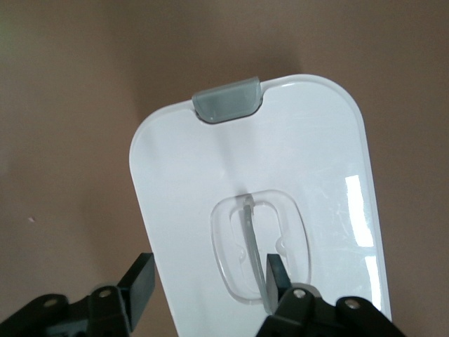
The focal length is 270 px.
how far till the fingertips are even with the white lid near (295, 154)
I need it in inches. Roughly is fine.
4 in

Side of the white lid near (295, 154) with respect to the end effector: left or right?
right

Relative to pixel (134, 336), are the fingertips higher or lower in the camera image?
higher

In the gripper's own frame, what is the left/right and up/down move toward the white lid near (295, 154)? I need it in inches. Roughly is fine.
right 3 in and up 3 in

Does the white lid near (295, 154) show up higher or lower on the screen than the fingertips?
higher

